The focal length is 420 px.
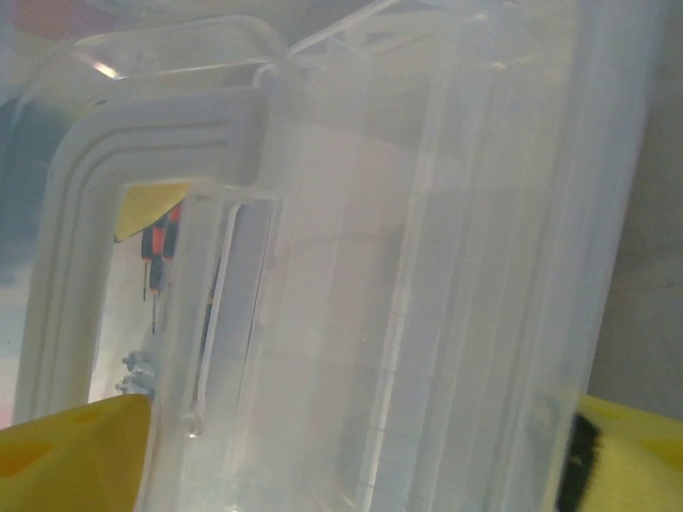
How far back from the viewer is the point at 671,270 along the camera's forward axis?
168 millimetres

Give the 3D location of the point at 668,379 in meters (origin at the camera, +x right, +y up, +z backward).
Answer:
(0.133, -0.049, -0.166)

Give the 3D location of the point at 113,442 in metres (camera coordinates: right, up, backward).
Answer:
(-0.043, -0.036, -0.080)

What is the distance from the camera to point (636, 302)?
0.175 m

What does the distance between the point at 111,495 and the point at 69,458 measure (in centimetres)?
1.7

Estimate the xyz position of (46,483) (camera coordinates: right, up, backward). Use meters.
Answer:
(-0.044, -0.034, -0.063)

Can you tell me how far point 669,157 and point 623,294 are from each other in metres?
0.060

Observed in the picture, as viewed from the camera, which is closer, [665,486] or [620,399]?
[665,486]

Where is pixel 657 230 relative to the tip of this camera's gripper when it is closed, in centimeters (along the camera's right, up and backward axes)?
(13.2, 4.6, -8.0)

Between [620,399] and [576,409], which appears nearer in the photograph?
[576,409]

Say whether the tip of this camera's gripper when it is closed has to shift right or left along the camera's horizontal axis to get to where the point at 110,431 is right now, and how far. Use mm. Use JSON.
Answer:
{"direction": "left", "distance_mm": 45}

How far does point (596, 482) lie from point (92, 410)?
0.314ft

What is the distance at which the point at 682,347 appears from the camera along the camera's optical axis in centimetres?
16.4

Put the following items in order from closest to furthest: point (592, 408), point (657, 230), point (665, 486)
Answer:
point (665, 486) < point (592, 408) < point (657, 230)

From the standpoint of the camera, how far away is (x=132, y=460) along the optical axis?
88 millimetres

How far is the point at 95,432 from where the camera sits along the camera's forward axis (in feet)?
0.245

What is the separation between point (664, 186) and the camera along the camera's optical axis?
0.173 metres

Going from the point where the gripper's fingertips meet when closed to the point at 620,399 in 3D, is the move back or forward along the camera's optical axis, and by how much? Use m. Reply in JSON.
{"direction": "forward", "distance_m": 0.083}

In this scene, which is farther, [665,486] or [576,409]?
[576,409]

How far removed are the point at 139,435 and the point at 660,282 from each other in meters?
0.196

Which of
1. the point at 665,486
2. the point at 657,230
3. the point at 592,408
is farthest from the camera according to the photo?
the point at 657,230

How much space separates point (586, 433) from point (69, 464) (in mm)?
90

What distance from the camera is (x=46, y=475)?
0.063m

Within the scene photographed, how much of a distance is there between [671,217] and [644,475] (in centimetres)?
14.9

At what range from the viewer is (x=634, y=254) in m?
0.177

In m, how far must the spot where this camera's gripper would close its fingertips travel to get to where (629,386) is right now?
0.147

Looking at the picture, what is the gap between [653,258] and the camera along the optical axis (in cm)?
17.3
